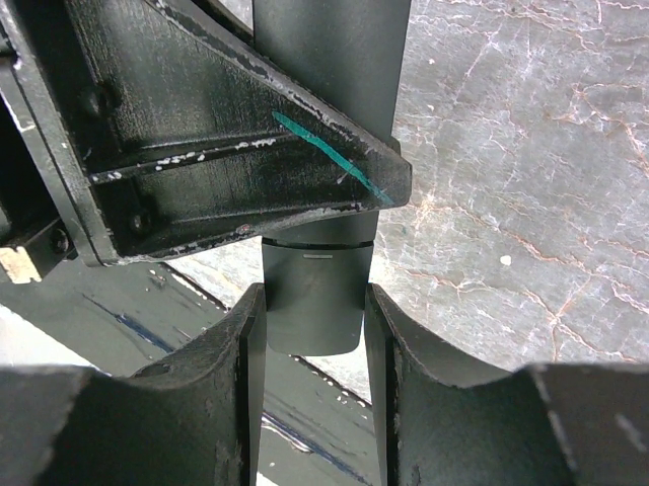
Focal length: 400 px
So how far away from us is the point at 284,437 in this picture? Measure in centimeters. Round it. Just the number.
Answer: 32
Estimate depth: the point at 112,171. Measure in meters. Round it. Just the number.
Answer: 0.09
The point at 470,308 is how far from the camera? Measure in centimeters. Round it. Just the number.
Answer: 28
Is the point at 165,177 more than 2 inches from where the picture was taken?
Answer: yes
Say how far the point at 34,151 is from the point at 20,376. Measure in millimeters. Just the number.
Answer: 67
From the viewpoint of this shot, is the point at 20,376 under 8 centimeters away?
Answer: yes
